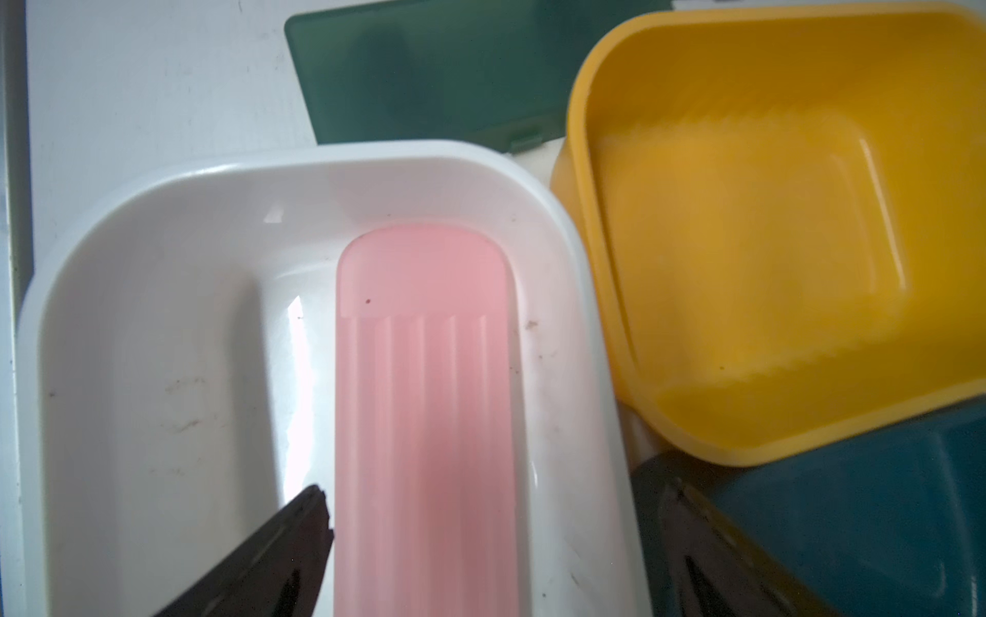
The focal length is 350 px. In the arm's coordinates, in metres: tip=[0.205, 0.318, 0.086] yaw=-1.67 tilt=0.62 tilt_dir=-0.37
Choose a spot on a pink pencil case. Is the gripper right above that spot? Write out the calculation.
Pink pencil case: at (427, 427)
Going straight down, the gripper lands at: (471, 449)
Offset right in the picture: about -0.019 m
Offset up in the picture: about 0.009 m
Picture right, in the arm's axes = (cos(yaw), sin(yaw)) = (cos(-1.67), sin(-1.67)) = (-0.099, -0.995)
Picture up, in the arm's axes = (-sin(yaw), cos(yaw)) = (0.995, -0.099)
Move = offset right * picture right + offset up * picture up = -0.019 * (-0.099, -0.995) + 0.009 * (0.995, -0.099) = (0.011, 0.018) m
Goal = tip + move = (0.205, 0.318) + (0.011, 0.018) = (0.216, 0.336) m
Length of the move = sqrt(0.011^2 + 0.018^2) = 0.021 m
Lined up (within 0.02 m)? 0.021 >= 0.02, so no
